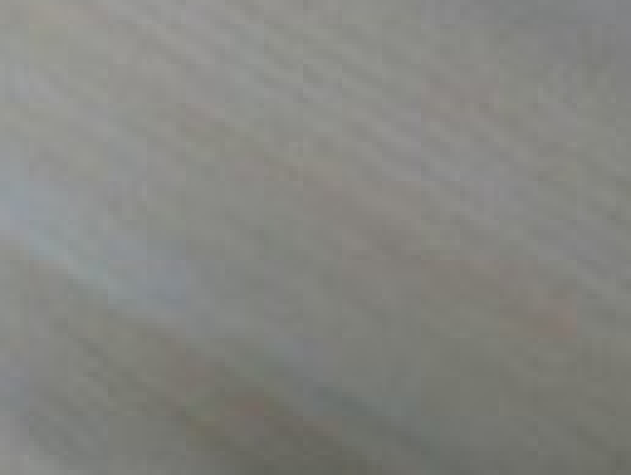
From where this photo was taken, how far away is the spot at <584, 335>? about 12.6 cm
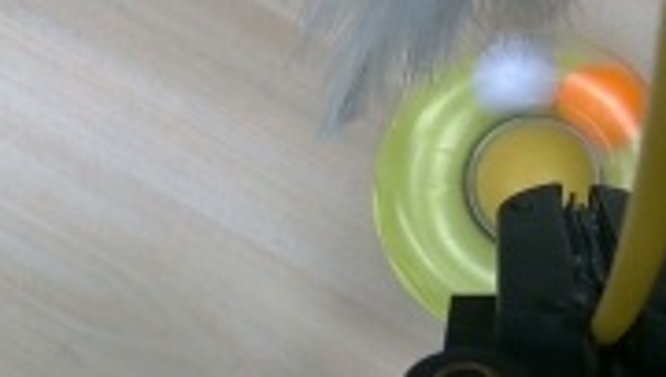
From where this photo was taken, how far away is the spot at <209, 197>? about 32.5 cm
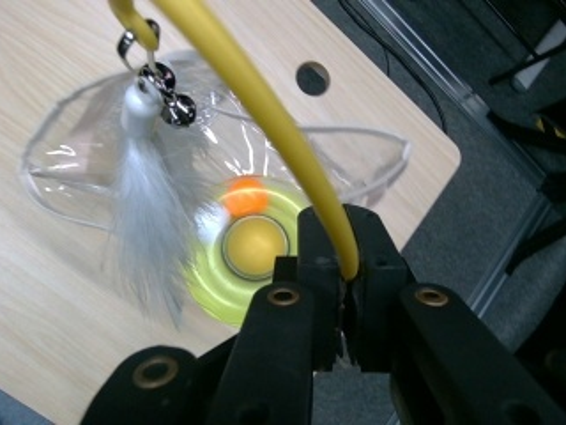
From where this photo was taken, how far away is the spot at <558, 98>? about 144.0 cm
